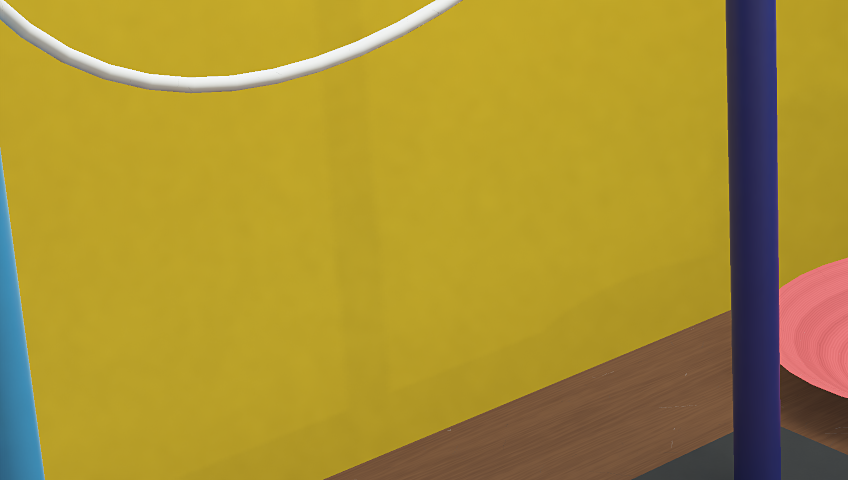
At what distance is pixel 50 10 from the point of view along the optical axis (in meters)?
1.223

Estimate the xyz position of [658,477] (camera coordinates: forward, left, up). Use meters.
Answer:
(1.124, -0.103, -0.104)

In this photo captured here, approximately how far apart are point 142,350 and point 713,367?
292 mm

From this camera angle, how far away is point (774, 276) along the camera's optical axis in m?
1.059

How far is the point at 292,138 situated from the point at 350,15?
71mm

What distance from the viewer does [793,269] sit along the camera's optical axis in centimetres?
161.4

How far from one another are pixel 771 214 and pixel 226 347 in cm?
39.2

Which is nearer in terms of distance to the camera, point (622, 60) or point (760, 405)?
point (760, 405)

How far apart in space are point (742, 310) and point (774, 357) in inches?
1.04

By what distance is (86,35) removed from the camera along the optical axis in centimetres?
124.0

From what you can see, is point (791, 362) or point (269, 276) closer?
point (791, 362)

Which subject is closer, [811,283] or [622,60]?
[811,283]

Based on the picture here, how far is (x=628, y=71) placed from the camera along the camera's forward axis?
4.842ft

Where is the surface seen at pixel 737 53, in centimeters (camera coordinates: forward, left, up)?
(102.0, -12.5, 7.4)

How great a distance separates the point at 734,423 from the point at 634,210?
0.431 metres

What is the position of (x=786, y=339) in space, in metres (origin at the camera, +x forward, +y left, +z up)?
(1.239, -0.175, -0.048)

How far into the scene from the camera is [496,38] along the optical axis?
1406mm

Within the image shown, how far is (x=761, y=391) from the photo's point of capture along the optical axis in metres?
1.075

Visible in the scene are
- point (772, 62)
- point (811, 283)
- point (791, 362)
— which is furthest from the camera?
point (811, 283)

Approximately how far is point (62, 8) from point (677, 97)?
0.428 meters

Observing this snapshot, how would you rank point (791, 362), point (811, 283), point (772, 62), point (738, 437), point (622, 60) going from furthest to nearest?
point (622, 60)
point (811, 283)
point (791, 362)
point (738, 437)
point (772, 62)

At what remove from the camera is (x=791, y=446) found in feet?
3.750

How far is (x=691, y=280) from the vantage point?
1.557m
